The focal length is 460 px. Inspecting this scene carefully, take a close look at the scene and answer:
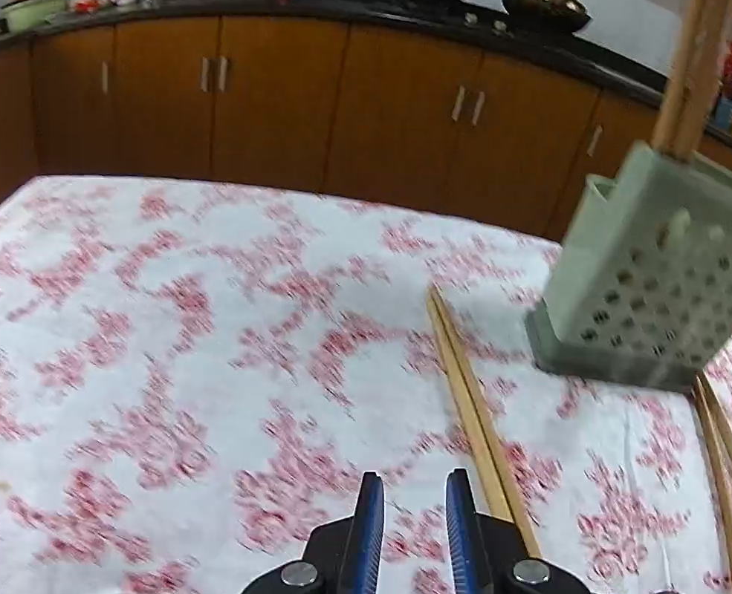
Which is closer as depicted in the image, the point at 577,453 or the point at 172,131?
the point at 577,453

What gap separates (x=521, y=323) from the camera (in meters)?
0.275

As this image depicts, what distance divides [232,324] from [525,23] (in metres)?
1.472

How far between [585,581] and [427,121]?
4.168 feet

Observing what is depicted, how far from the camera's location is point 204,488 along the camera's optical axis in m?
0.159

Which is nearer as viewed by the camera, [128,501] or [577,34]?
[128,501]

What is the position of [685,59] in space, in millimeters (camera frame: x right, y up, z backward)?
(111, 94, -121)

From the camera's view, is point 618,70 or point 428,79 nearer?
point 428,79

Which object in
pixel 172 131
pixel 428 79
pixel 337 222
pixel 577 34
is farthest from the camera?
pixel 577 34

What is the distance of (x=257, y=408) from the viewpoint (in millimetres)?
195

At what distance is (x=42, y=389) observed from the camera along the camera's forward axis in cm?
18.0

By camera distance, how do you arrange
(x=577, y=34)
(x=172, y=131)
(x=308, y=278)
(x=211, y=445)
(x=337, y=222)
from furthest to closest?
(x=577, y=34) → (x=172, y=131) → (x=337, y=222) → (x=308, y=278) → (x=211, y=445)

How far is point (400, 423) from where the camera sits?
0.199 meters

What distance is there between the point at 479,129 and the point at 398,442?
123.2 centimetres

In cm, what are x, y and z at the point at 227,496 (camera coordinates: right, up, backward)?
(-5.5, -7.4, -15.9)

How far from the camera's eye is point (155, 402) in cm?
18.8

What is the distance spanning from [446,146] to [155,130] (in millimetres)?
901

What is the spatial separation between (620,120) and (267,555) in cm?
143.7

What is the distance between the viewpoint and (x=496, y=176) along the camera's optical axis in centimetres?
132.9

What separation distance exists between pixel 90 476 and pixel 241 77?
4.214ft

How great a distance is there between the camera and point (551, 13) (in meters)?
1.148

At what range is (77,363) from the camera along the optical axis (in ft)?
0.644

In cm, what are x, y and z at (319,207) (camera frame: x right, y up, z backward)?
(-3.5, 6.8, -33.9)
